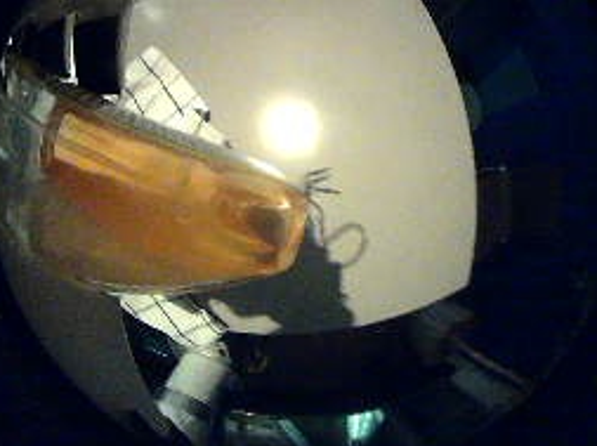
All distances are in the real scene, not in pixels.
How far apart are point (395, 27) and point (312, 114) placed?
0.944ft

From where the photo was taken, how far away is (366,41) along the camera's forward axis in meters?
0.187

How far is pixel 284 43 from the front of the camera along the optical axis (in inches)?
7.35

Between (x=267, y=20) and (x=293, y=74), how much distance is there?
14.0 cm

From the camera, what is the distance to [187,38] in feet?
0.572

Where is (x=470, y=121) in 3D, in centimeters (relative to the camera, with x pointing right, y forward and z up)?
(97.0, 61.3, 46.7)

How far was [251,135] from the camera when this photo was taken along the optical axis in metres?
0.214

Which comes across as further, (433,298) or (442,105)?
(433,298)

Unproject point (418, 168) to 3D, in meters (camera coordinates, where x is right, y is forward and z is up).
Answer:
(0.183, 0.230, 0.070)

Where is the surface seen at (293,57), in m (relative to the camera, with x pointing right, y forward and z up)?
(-0.012, 0.193, 0.242)

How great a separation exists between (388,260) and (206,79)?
0.387 m

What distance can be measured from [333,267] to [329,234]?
4.7 centimetres

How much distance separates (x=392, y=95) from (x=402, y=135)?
69 mm

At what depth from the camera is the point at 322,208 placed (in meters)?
0.235

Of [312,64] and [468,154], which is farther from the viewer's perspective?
[468,154]

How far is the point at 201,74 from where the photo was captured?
0.193 meters

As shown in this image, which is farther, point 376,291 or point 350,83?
point 376,291

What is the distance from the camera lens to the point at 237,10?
0.166 meters

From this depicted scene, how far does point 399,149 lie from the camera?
0.224 meters

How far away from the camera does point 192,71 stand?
19.0cm

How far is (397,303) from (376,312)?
0.123 feet
